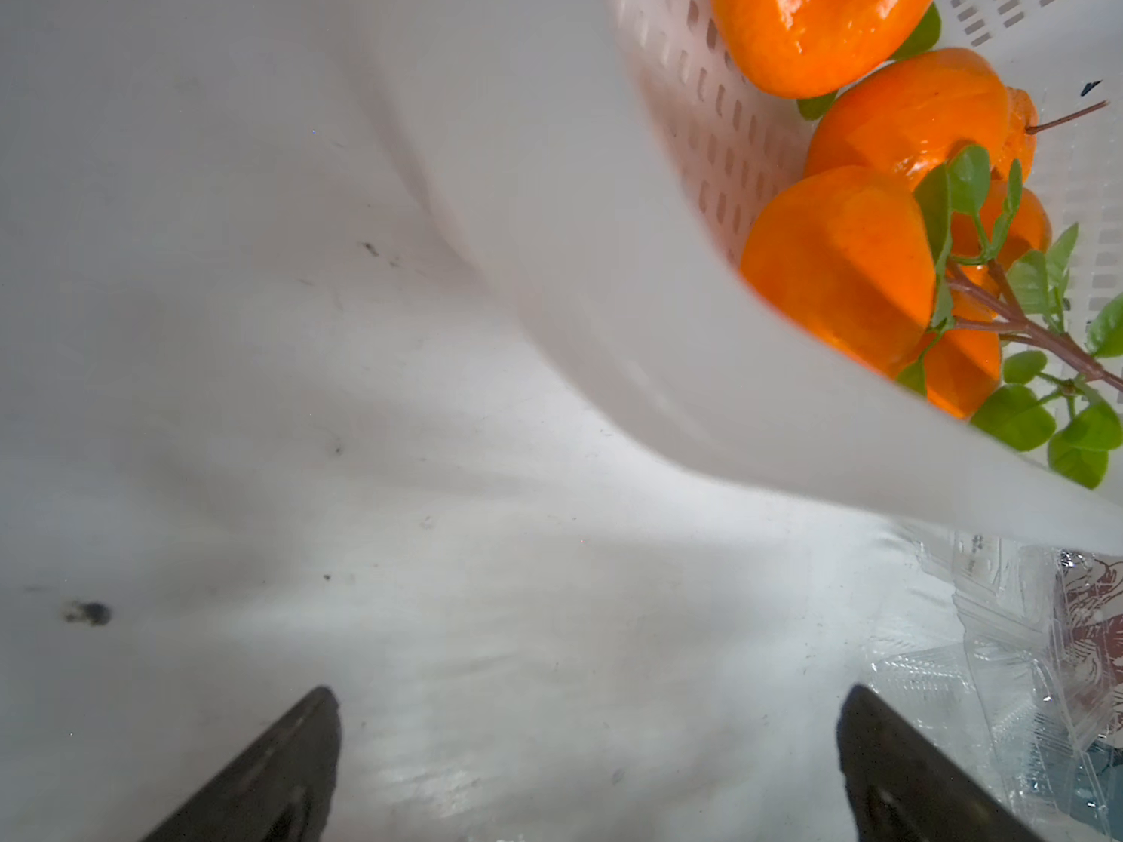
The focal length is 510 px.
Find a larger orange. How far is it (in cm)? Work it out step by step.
Location: (839, 257)
Edges: (768, 204), (933, 303)
Size in pixels = √((933 − 768)² + (303 − 204)²) = 192 px
Physical size ≈ 5.4 cm
Distance = focal length × physical size ÷ size in pixels = 510 × 5.4 ÷ 192 = 14.3 cm
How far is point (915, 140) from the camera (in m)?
0.158
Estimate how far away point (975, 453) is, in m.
0.064
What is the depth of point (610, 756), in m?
0.176
